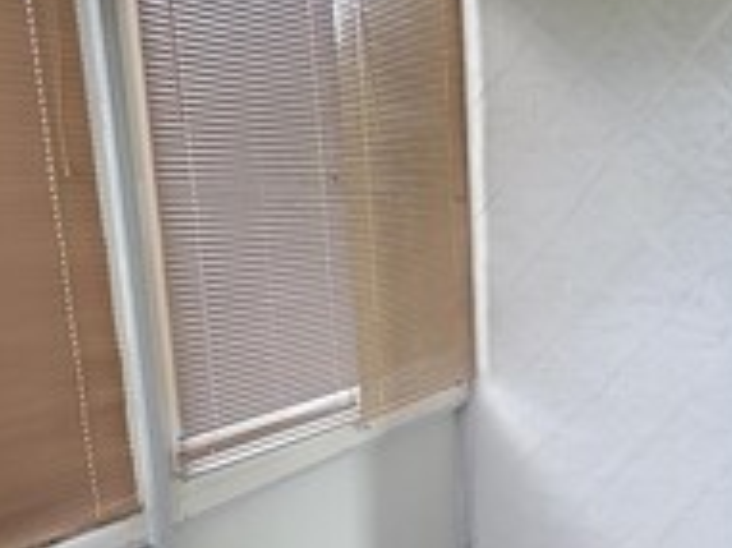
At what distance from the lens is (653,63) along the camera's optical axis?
283 centimetres

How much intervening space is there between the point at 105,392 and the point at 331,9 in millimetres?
1180

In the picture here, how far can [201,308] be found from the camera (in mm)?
2163

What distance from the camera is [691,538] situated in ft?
9.56

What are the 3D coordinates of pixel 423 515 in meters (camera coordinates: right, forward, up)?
(0.19, 3.05, -0.76)

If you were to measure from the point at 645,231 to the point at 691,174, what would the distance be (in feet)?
0.70

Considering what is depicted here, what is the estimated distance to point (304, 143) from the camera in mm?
2487

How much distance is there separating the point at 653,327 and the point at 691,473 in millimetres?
464

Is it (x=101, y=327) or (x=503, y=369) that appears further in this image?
(x=503, y=369)

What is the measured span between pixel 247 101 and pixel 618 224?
1.22 m

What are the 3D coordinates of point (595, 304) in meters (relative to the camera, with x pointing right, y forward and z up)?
(0.72, 3.00, -0.10)

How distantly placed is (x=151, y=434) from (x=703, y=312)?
5.46 ft

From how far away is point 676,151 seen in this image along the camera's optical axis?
111 inches

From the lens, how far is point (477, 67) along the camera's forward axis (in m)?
3.11

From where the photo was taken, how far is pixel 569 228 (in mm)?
3022

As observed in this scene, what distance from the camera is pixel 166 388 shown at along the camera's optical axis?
206 centimetres

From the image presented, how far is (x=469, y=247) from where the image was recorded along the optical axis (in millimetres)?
3160

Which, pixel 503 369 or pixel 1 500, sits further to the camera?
pixel 503 369

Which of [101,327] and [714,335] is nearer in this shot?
[101,327]

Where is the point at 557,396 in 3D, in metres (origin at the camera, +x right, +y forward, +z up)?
(0.62, 3.10, -0.40)

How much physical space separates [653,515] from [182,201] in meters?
1.78
